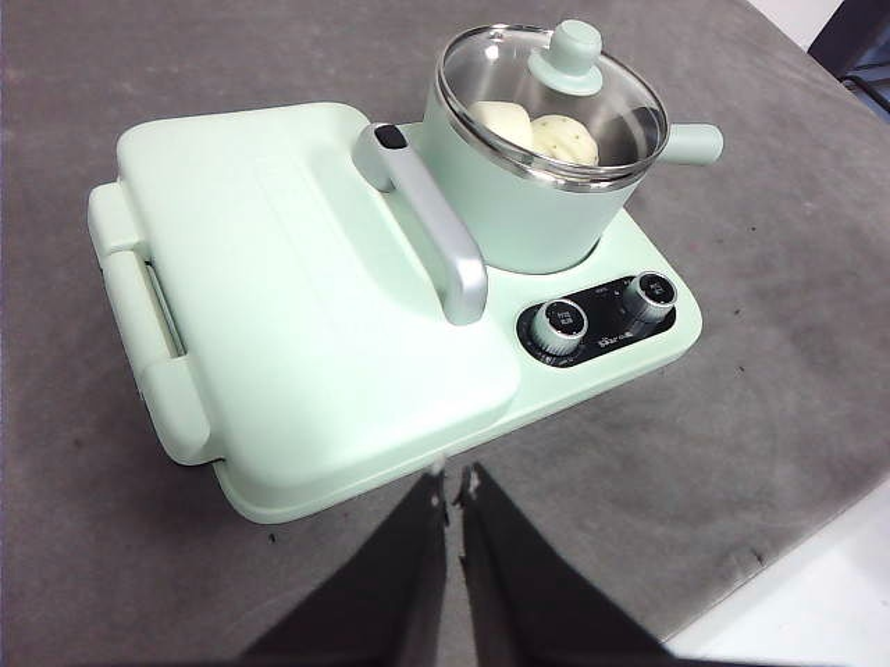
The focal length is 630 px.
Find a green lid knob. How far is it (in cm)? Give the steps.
Position in the image: (566, 68)
Edges: (529, 57), (598, 57)
Apparent span = 598 - 529 = 69 px
Actual span ≈ 4.5 cm
Depth = focal length * actual span / apparent span = 630 * 4.5 / 69 = 41.1 cm
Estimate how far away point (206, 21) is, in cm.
59.8
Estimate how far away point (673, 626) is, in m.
0.391
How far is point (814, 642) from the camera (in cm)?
40.7
